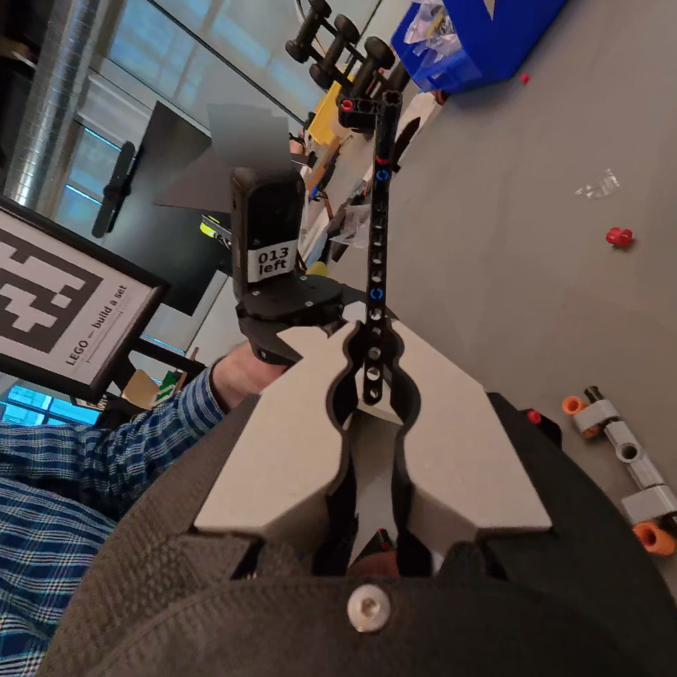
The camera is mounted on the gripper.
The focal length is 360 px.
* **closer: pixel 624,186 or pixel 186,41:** pixel 624,186
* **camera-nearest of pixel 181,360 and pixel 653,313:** pixel 653,313
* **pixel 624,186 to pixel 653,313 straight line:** 8.1 centimeters
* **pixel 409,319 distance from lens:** 30.5 centimeters
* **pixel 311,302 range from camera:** 25.9 centimeters
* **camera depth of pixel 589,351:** 14.7 centimeters
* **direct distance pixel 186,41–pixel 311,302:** 527.3 centimeters
